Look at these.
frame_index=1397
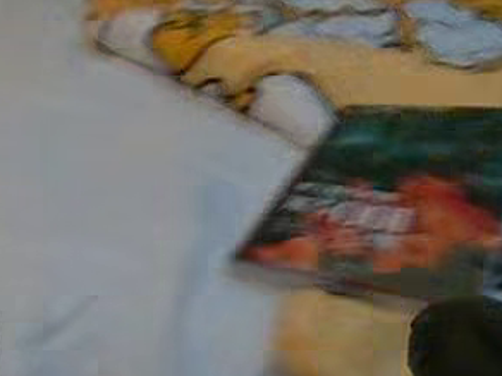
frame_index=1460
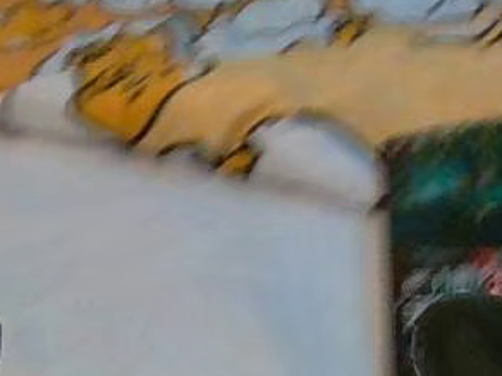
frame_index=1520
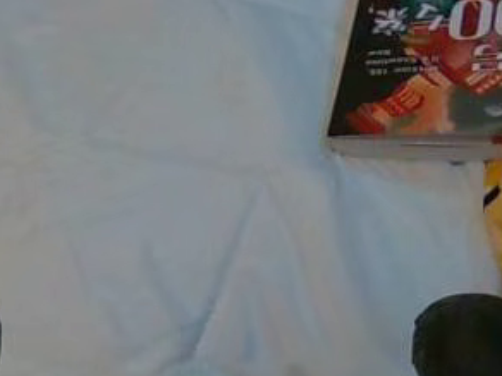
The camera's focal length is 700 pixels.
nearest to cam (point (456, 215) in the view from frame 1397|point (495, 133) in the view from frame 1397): Point (456, 215) in the view from frame 1397
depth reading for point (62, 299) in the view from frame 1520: 29.6 centimeters
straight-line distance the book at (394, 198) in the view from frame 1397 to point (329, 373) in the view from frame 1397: 13.5 centimeters
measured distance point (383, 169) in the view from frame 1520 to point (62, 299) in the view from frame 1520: 15.1 centimeters
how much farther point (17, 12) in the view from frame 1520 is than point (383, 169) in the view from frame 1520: 10.3 centimeters
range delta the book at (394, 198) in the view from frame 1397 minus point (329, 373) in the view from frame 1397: 9.2 centimeters
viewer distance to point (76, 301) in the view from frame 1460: 40.8 centimeters
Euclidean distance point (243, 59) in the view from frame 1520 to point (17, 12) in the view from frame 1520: 15.1 centimeters
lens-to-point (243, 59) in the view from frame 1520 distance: 36.7 centimeters
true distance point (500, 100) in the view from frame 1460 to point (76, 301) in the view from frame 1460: 27.7 centimeters
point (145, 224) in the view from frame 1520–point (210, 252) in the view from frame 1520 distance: 3.4 centimeters
